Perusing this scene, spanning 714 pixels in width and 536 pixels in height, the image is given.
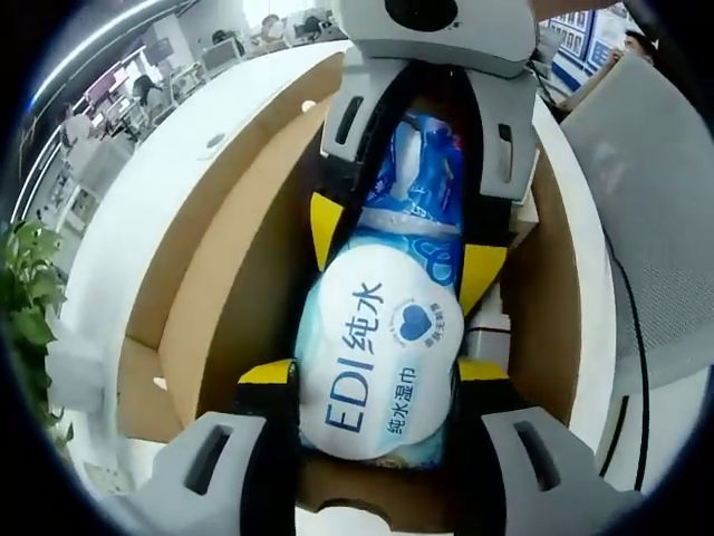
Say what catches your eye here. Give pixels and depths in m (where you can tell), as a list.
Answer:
- open cardboard shoe box [229, 268]: 0.102 m
- white round table [169, 190]

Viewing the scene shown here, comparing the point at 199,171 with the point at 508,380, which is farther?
the point at 199,171

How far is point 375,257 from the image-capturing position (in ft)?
0.38

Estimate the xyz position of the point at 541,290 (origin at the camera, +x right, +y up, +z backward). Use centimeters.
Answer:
(10.0, -1.9, -10.8)

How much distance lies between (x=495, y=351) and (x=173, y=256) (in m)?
0.27

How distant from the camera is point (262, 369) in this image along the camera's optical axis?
3.62 inches

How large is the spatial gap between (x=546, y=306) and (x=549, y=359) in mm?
30

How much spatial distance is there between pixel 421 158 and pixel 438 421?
0.15m

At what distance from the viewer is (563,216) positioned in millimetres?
94

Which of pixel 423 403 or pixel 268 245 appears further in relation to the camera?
pixel 268 245

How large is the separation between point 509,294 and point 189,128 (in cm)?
68.4

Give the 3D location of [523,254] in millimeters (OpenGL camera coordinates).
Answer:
(107, 3, -137)

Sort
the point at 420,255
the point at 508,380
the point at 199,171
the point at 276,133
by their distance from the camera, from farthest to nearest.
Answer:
the point at 199,171 > the point at 276,133 > the point at 420,255 > the point at 508,380

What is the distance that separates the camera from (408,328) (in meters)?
0.10

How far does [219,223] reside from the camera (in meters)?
0.17

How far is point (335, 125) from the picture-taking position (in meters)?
0.10

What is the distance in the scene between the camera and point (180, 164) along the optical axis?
1.017 ft

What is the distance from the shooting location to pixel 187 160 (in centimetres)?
31.0
